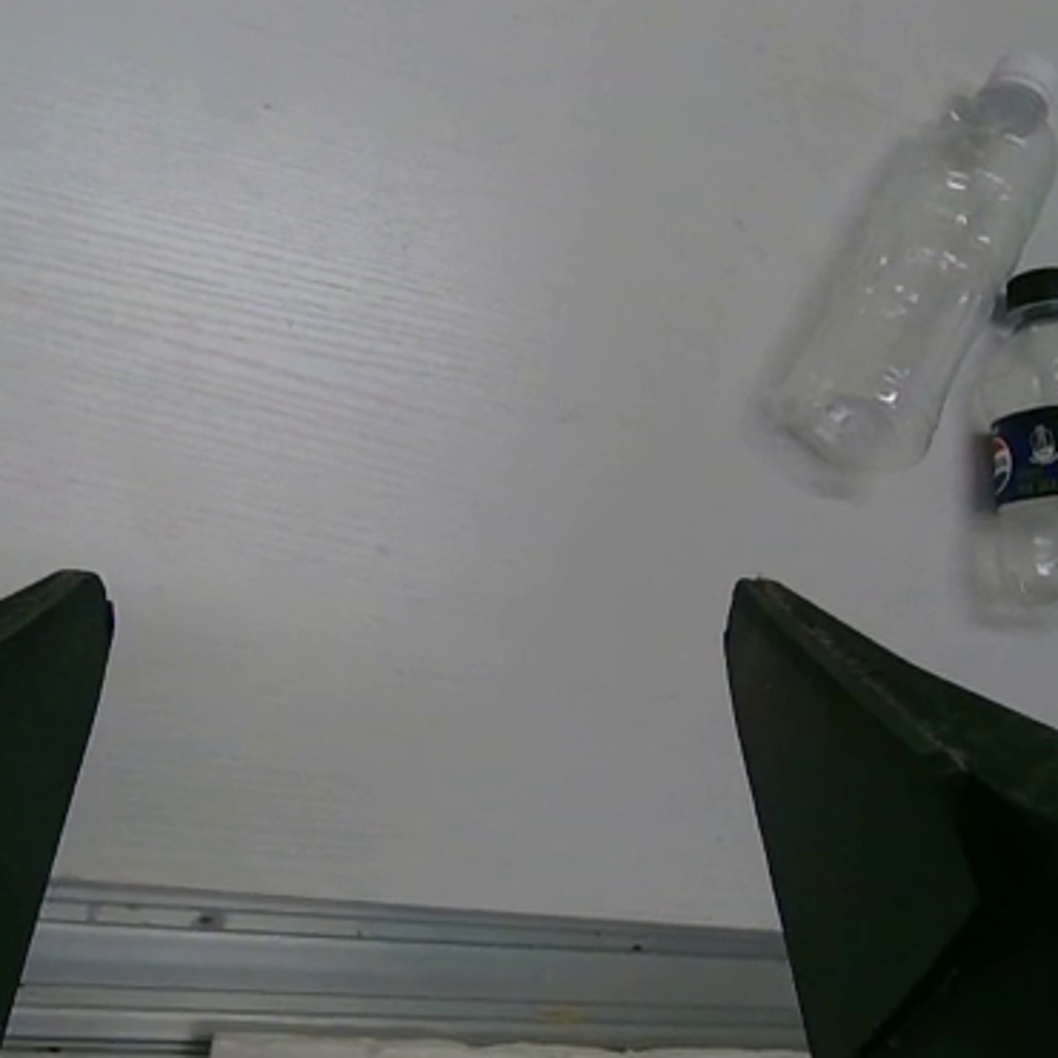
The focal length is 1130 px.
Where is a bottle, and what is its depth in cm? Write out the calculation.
Position in the image: (950, 213)
Edges: (832, 461), (1026, 56)
Size in pixels = √((1026 - 832)² + (461 - 56)²) = 449 px
Physical size ≈ 21.0 cm
Depth = focal length · physical size / size in pixels = 1130 · 21.0 / 449 = 52.9 cm
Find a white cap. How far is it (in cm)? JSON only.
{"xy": [1022, 70], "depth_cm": 50.9}
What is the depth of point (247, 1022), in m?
0.406
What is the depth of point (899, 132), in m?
0.532
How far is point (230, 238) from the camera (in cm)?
42.2
